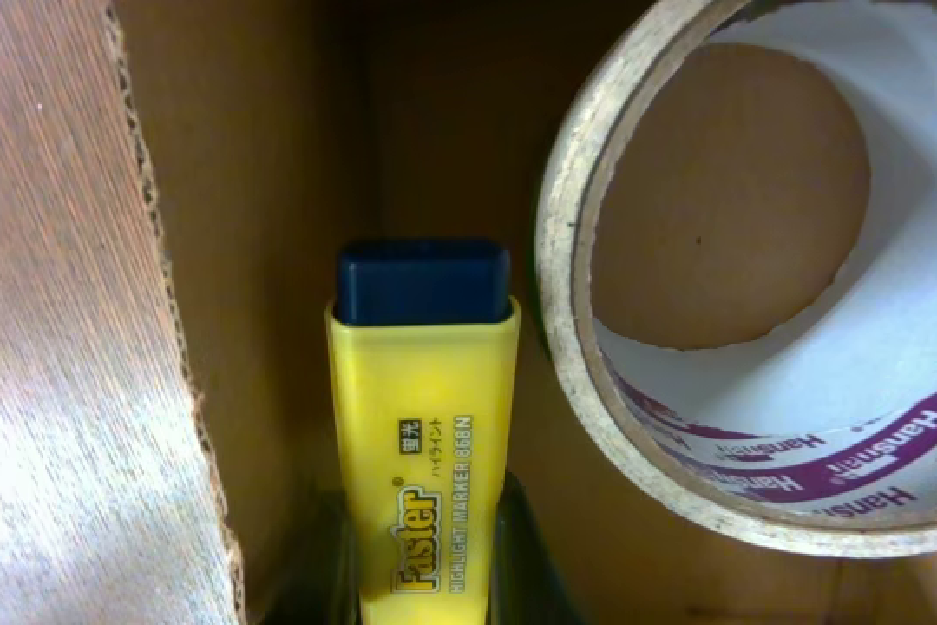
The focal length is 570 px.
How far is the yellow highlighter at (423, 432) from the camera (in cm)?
7.7
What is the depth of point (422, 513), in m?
0.08
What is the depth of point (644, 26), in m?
0.07
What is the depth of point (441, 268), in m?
0.07
